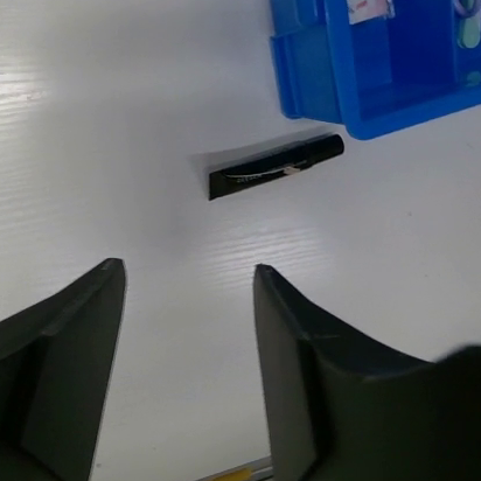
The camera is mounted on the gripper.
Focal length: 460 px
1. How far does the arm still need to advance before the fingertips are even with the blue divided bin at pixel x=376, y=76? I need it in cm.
19.7cm
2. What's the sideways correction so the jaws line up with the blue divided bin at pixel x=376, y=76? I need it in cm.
Right 12.4cm
